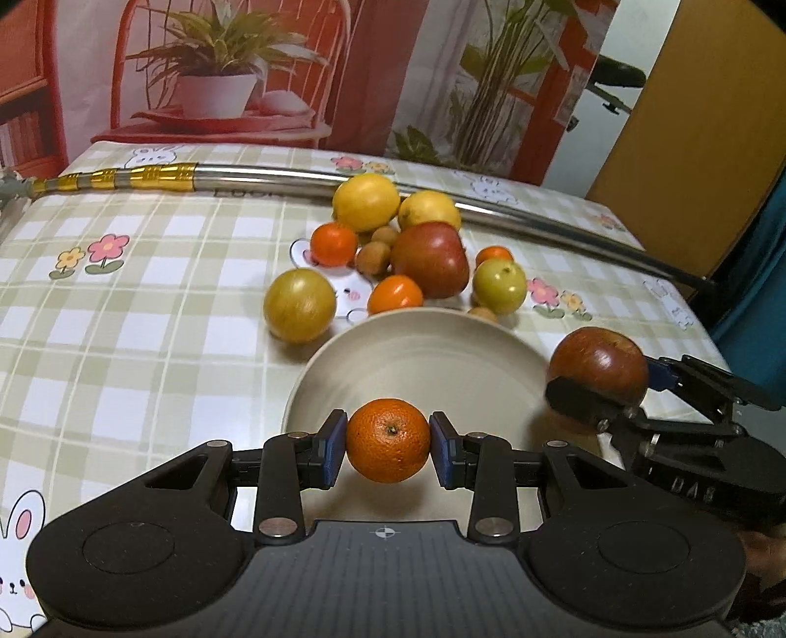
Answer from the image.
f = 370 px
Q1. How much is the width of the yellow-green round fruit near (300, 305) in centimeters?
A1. around 4.4 centimetres

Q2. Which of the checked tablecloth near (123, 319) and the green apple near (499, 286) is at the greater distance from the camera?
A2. the green apple

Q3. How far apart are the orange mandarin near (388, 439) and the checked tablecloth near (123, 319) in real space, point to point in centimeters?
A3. around 20.8 centimetres

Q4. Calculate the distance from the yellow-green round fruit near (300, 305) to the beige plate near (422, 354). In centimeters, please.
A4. around 8.8 centimetres

